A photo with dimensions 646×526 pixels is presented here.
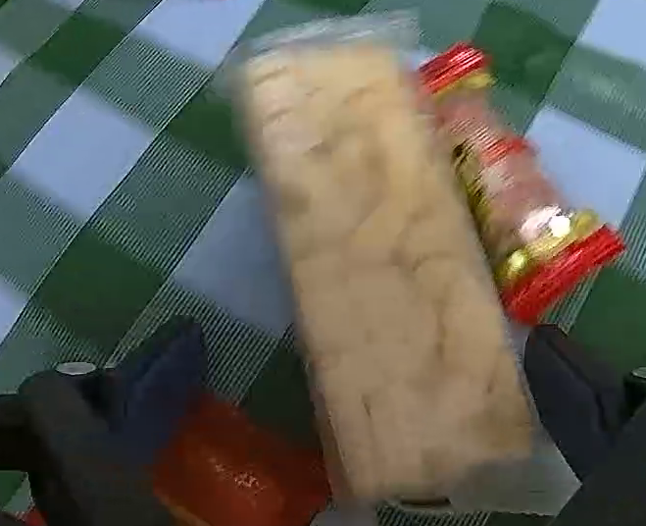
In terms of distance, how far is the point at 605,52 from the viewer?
0.621ft

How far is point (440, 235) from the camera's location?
14.0cm

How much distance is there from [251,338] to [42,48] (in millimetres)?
120

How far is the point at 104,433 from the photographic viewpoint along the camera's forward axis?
8.2 centimetres

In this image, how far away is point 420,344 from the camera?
0.12m

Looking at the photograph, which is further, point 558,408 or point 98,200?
point 98,200

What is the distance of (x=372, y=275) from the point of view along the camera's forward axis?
0.13 meters

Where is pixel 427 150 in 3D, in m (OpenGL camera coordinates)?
(0.021, 0.023, -0.147)

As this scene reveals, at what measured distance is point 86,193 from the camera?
0.19 meters

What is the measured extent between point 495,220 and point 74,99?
0.415 ft

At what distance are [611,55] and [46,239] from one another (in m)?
0.16

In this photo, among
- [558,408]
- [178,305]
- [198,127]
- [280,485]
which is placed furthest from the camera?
[198,127]

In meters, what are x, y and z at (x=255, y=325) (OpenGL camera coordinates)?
(-0.016, -0.014, -0.169)

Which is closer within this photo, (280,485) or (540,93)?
(280,485)

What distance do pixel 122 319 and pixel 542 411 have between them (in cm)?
10.1

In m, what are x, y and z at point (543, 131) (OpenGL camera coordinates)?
(0.057, 0.033, -0.181)

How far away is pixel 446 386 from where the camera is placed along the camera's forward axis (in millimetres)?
122

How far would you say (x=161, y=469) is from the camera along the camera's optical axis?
15.4cm

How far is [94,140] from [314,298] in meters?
0.10

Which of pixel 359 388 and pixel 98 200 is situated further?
pixel 98 200

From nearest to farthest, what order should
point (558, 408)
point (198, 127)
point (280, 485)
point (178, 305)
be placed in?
1. point (558, 408)
2. point (280, 485)
3. point (178, 305)
4. point (198, 127)

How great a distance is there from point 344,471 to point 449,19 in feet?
0.44

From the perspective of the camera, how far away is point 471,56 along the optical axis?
0.607 feet
